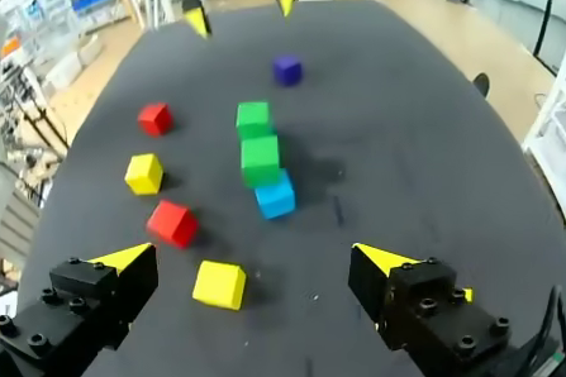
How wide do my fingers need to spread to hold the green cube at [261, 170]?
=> The physical width of the green cube at [261, 170] comes out to 3.0cm.
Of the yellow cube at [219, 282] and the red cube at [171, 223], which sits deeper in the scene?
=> Of the yellow cube at [219, 282] and the red cube at [171, 223], the more remote from the camera is the red cube.
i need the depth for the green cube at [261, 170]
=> The distance between the lens and the green cube at [261, 170] is 21.4cm.
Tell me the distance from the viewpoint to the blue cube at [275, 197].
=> In this image, the depth of the blue cube at [275, 197] is roughly 22.1cm.
